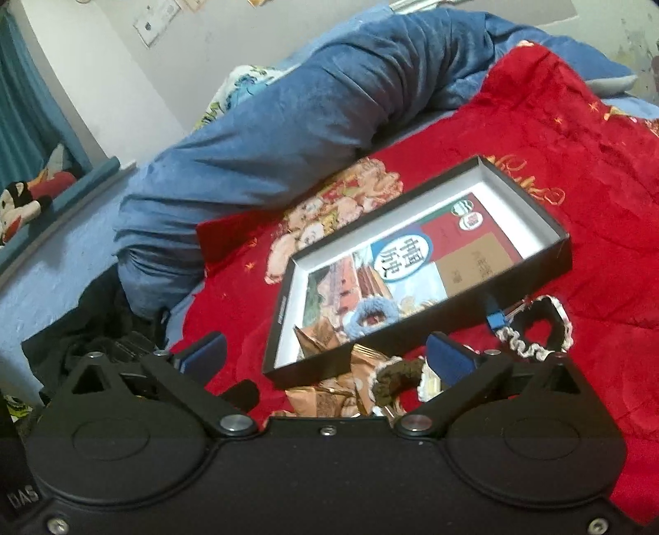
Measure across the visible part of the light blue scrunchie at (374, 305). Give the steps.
Real size: about 5.7 cm
Edges: (344, 325), (395, 303)
Size in pixels = sqrt((395 - 344)^2 + (325 - 303)^2) = 56 px
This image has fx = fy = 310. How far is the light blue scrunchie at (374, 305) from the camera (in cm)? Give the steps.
Depth = focal length * real size / size in pixels = 310 * 5.7 / 56 = 31.6 cm
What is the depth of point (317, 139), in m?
0.632
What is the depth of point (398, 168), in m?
0.576
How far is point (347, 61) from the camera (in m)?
0.574
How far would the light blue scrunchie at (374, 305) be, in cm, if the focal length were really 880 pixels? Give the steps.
Depth = focal length * real size / size in pixels = 880 * 5.7 / 56 = 89.6 cm
